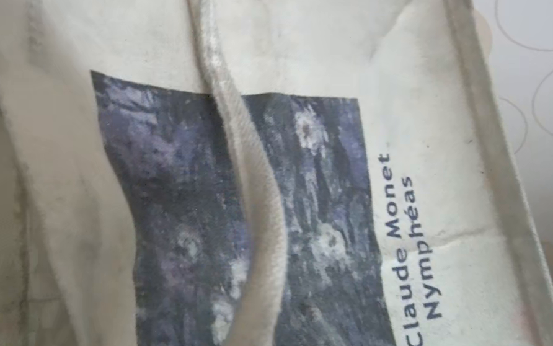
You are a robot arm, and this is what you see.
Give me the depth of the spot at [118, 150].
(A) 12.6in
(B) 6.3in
B

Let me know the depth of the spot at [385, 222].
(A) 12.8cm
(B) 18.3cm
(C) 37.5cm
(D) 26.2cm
D

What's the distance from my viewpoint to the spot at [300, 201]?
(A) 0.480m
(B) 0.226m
B

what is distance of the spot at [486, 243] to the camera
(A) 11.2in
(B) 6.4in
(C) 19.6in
A

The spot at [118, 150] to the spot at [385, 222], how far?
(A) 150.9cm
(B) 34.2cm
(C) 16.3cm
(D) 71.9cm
C

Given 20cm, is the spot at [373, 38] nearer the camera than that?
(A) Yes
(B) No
B

